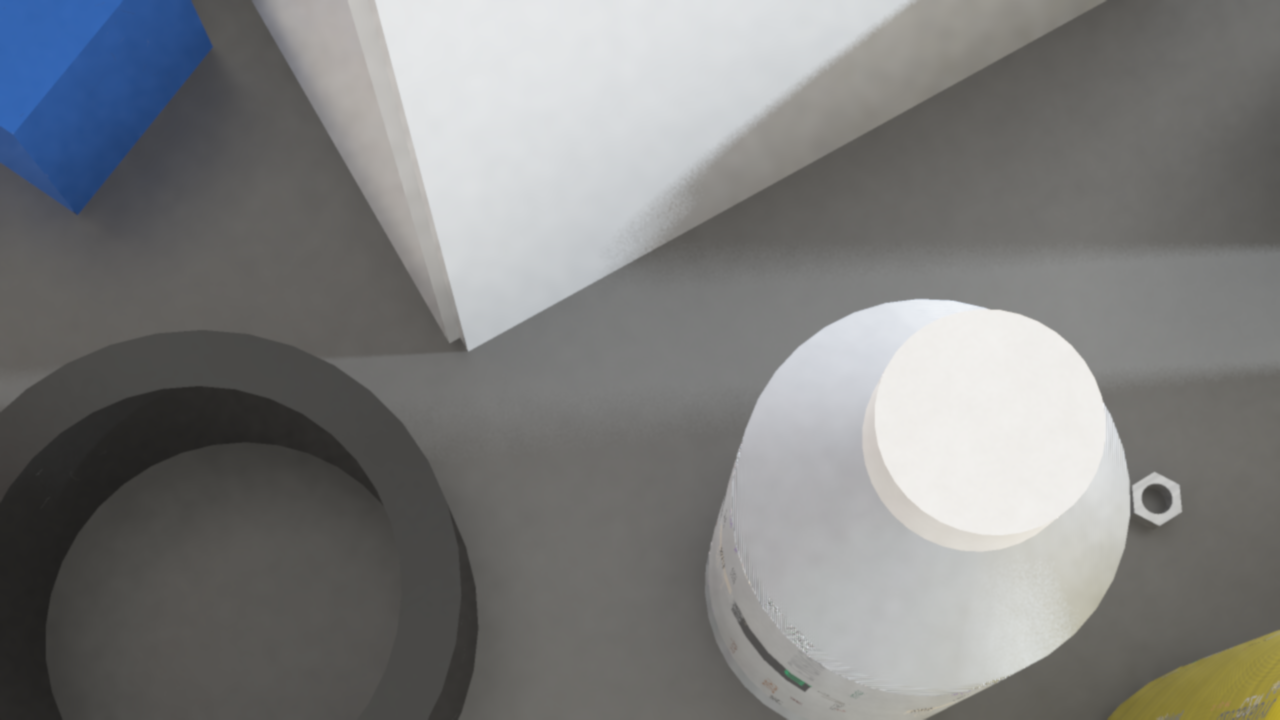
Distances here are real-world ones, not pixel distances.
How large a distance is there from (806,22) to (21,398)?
15.6 cm

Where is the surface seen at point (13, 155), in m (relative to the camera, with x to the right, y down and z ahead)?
(-0.126, -0.041, 0.397)

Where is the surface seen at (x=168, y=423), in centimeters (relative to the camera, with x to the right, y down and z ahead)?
(-9.1, 1.2, 38.1)

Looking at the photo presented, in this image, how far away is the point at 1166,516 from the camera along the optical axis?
1.308 ft

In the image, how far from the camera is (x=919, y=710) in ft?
1.10

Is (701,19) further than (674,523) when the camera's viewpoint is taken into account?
No

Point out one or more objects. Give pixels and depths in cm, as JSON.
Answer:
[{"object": "nut", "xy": [1169, 496], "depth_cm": 40.2}]

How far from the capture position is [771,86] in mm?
361

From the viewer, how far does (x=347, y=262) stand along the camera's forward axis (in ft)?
1.36

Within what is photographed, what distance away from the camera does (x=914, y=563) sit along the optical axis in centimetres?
27.3

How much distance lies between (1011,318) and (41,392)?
186 millimetres

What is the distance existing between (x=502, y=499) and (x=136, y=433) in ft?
0.24

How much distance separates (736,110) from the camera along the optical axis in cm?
36.3

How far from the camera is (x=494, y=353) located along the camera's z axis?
410 mm

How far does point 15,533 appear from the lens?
1.201 ft

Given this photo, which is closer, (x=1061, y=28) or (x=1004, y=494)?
(x=1004, y=494)

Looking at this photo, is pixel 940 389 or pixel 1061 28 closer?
pixel 940 389

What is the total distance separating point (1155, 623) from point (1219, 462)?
0.04m
